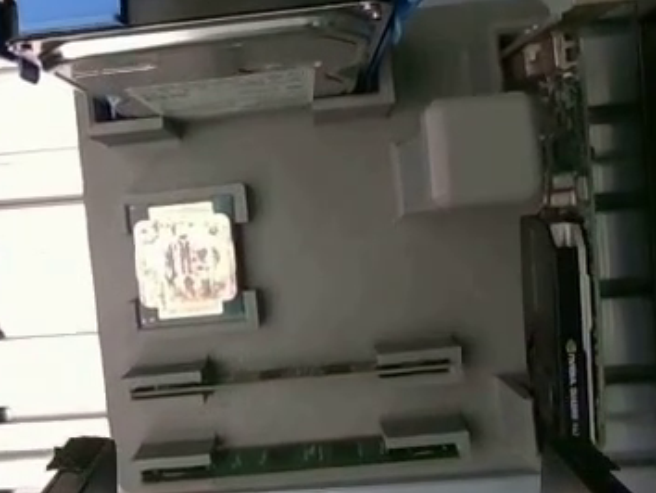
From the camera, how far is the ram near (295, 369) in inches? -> It's about 12.8 in away.
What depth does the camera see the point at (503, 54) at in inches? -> The camera is 11.3 in from the point at (503, 54).
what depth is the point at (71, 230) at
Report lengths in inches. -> The point at (71, 230) sits about 13.1 in away.
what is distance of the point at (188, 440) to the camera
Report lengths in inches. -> Roughly 12.9 in from the viewpoint.
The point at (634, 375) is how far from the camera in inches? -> Approximately 13.5 in.
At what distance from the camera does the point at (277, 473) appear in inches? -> 12.2 in.
